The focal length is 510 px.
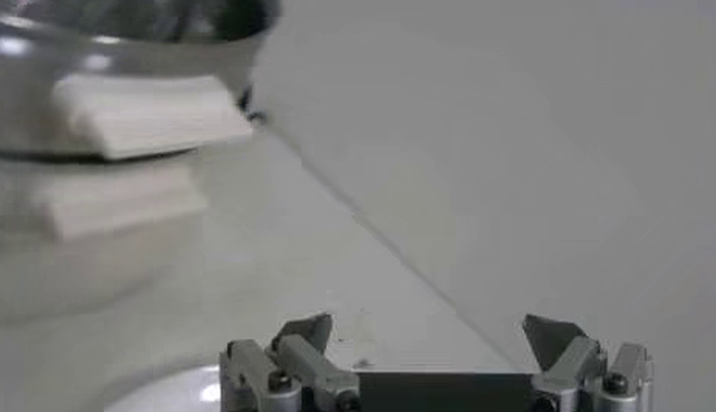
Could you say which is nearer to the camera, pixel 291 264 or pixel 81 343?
pixel 81 343

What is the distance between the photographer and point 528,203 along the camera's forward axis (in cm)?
50.1

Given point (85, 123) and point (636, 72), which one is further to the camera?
point (636, 72)

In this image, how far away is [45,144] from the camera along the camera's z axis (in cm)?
26.0

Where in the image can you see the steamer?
[76, 10]

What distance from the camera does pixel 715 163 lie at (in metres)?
0.381

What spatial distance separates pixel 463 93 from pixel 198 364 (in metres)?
0.353

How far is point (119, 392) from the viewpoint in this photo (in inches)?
12.40

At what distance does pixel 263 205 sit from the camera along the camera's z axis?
49.7cm

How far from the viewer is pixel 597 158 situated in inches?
17.37

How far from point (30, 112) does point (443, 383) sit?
8.84 inches

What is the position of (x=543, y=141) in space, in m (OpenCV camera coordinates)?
(0.179, -0.062, 0.473)

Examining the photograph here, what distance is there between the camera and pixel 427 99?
1.810 feet

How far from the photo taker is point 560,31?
436 millimetres

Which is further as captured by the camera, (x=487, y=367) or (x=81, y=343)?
(x=487, y=367)

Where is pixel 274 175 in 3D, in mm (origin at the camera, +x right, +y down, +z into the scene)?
(-84, -31, 532)

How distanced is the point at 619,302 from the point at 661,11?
0.261 metres

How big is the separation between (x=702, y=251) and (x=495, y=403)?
35.9 centimetres
